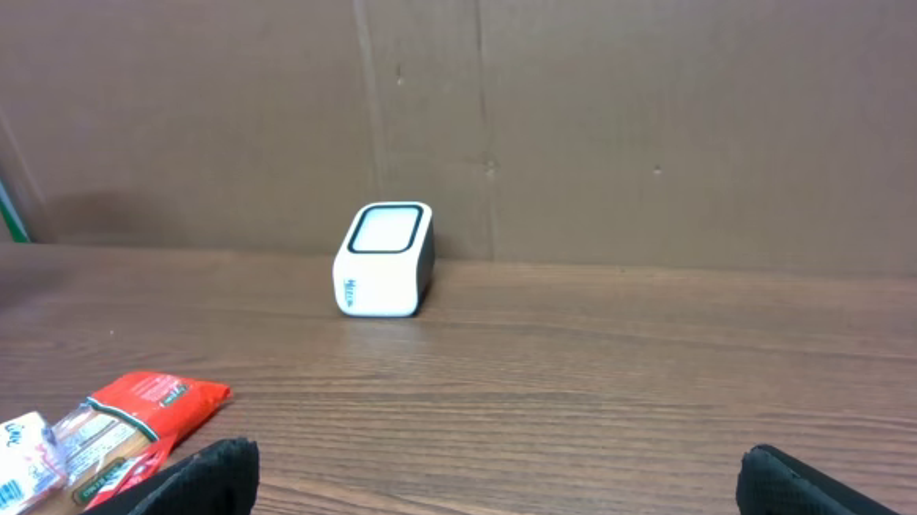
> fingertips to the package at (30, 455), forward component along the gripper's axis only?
14.8 cm
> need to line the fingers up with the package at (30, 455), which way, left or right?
left
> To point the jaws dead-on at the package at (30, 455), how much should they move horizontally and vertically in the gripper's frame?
26.6 cm left, 13.9 cm down
